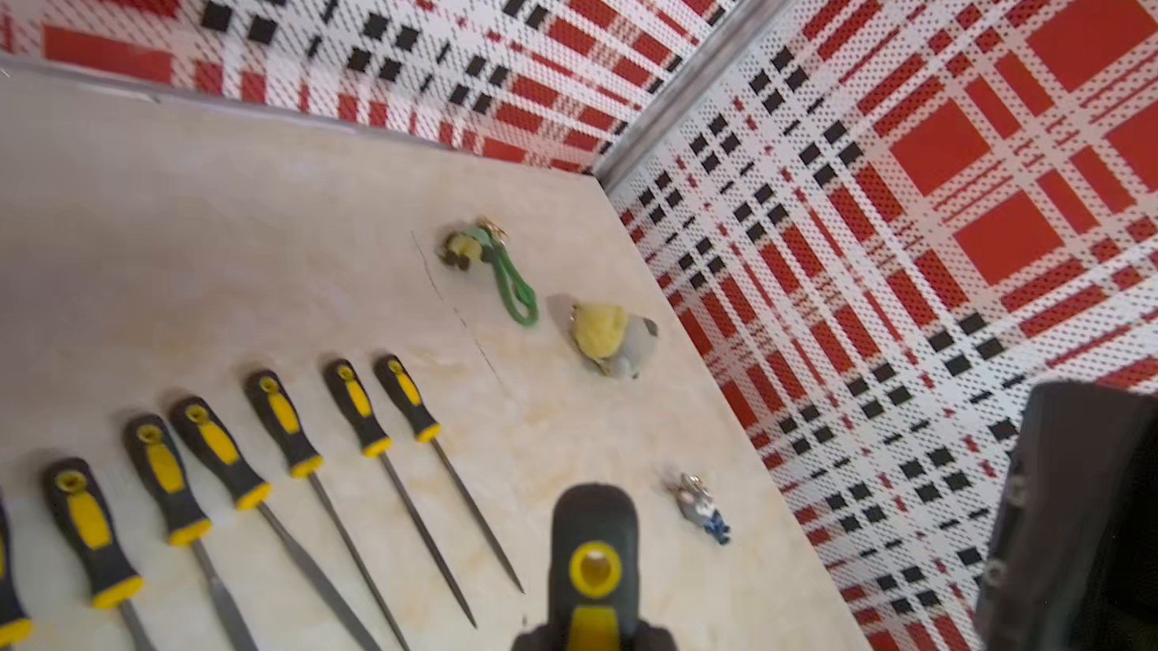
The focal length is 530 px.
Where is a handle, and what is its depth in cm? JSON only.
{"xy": [74, 497], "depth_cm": 21.9}
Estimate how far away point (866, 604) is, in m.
0.722
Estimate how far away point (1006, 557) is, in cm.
10.5
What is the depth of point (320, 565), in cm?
28.3
